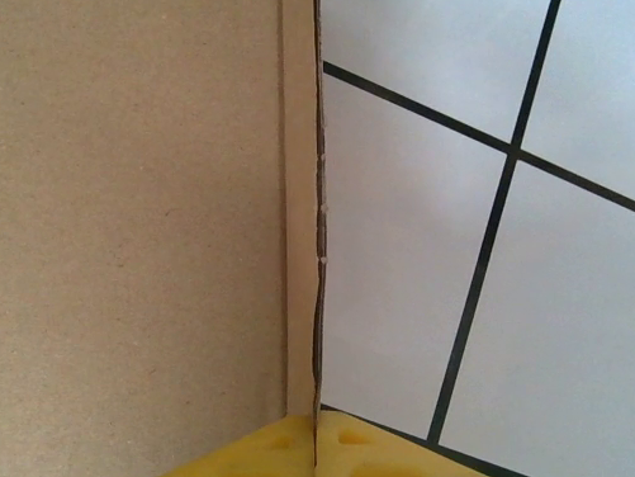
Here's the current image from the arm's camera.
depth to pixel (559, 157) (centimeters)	17.5
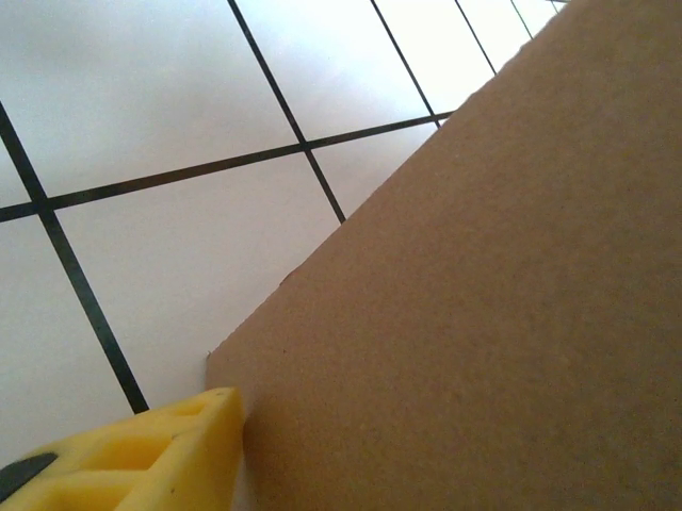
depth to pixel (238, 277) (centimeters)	14.6
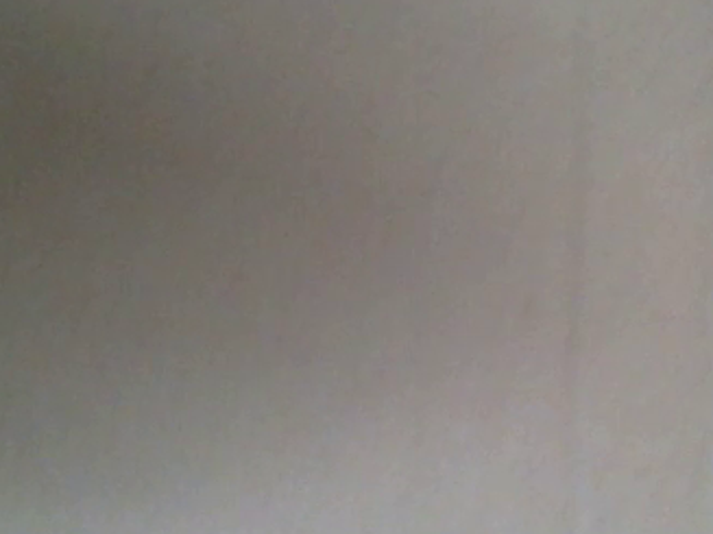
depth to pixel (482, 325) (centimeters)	19.7
